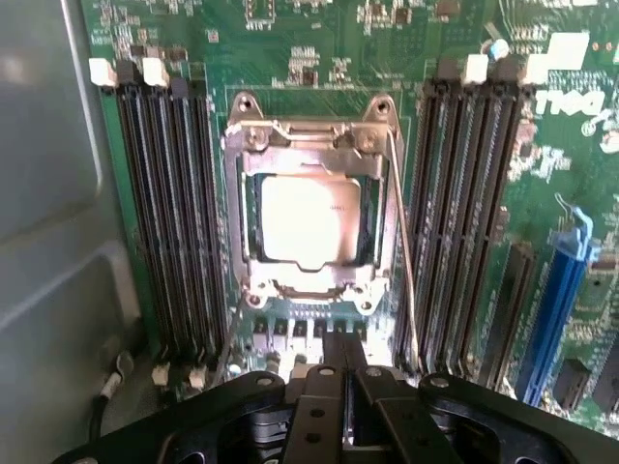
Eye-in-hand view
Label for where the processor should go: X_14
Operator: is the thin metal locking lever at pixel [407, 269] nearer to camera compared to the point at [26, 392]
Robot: no
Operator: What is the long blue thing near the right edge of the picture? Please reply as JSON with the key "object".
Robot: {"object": "blue expansion slot"}
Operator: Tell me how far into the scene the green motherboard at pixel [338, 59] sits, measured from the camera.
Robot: 0.147 m
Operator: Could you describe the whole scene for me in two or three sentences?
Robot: A green circuit board fills most of the view, with a metal-framed processor socket in the middle and banks of dark memory slots on both sides. A black gripper reaches in from the bottom edge, and a grey metal panel runs along the left.
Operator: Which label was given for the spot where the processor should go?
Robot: The processor should go at X_14.
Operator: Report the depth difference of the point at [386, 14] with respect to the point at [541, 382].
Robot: -0.050 m
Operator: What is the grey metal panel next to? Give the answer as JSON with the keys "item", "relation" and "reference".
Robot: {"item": "grey metal panel", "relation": "next to", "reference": "green motherboard"}
